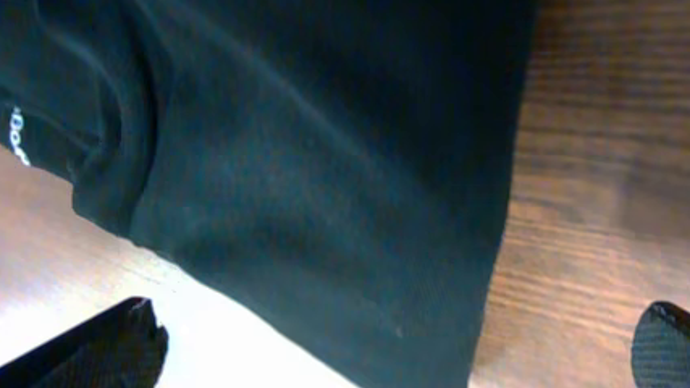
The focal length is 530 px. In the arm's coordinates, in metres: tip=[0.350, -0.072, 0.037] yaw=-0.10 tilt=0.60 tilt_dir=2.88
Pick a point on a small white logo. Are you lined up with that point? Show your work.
Small white logo: pixel (16, 136)
Going straight down, the gripper lands at: (475, 249)
Gap right in the image ≈ -0.271 m
Gap up in the image ≈ -0.028 m (as if seen from straight overhead; perspective puts the point's pixel above the landing spot)
Image right, in the arm's axes = (cos(yaw), sin(yaw)) = (cos(-0.10), sin(-0.10)) = (0.995, -0.100)
Image up, in the arm's axes = (-sin(yaw), cos(yaw)) = (0.100, 0.995)
Move = gap right * image right + gap up * image up = -0.271 * (0.995, -0.100) + (-0.028) * (0.100, 0.995) = (-0.272, -0.001) m
Goal = tip + move = (0.350, -0.072) + (-0.272, -0.001) = (0.078, -0.073) m
Length of the move = sqrt((-0.272)^2 + (-0.001)^2) = 0.272 m
Lined up (within 0.02 m)? 0.272 >= 0.02, so no
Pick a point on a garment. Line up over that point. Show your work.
Garment: pixel (296, 36)
Going straight down, the gripper lands at: (475, 249)
Gap right in the image ≈ -0.041 m
Gap up in the image ≈ 0.046 m
Image right, in the arm's axes = (cos(yaw), sin(yaw)) = (cos(-0.10), sin(-0.10)) = (0.995, -0.100)
Image up, in the arm's axes = (-sin(yaw), cos(yaw)) = (0.100, 0.995)
Move = gap right * image right + gap up * image up = -0.041 * (0.995, -0.100) + 0.046 * (0.100, 0.995) = (-0.036, 0.050) m
Goal = tip + move = (0.350, -0.072) + (-0.036, 0.050) = (0.314, -0.022) m
Length of the move = sqrt((-0.036)^2 + 0.050^2) = 0.062 m
Already lined up (within 0.02 m)? 0.062 >= 0.02, so no
